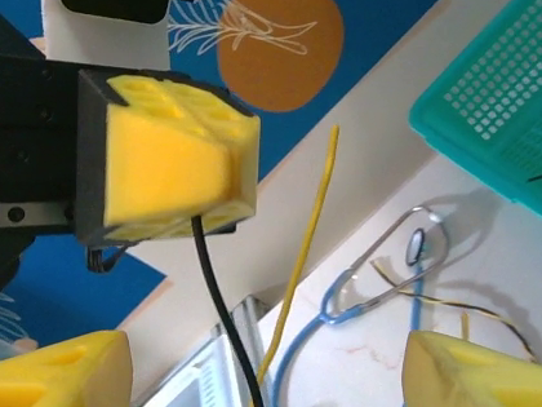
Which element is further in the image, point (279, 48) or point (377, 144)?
point (377, 144)

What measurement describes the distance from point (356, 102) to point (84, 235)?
0.551m

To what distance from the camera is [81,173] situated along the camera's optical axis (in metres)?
0.163

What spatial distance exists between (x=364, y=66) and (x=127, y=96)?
53.6cm

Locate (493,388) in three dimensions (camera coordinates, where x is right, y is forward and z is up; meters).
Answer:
(0.031, 0.072, -0.026)

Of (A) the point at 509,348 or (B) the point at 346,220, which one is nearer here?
(A) the point at 509,348

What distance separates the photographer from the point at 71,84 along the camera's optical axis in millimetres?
178

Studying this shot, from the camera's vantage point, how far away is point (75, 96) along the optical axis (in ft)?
0.589

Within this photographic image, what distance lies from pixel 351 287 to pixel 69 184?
0.503 meters

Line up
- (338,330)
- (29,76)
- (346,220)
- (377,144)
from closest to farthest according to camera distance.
(29,76) → (338,330) → (377,144) → (346,220)

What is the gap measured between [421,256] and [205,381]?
0.378m

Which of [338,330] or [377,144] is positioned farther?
[377,144]

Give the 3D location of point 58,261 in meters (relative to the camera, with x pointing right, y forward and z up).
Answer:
(-0.295, 0.703, -0.080)

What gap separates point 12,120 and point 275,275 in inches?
25.12

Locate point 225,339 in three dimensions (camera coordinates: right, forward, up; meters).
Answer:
(-0.069, 0.776, -0.204)

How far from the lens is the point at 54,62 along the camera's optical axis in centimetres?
17.4

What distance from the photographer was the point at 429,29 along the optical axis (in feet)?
2.073

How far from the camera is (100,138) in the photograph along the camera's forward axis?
5.76 inches

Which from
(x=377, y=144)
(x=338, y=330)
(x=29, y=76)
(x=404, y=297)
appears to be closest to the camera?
(x=29, y=76)

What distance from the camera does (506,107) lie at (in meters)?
0.579

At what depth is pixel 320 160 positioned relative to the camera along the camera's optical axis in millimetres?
697

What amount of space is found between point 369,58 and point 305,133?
0.413 ft

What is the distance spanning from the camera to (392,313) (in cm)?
57.7
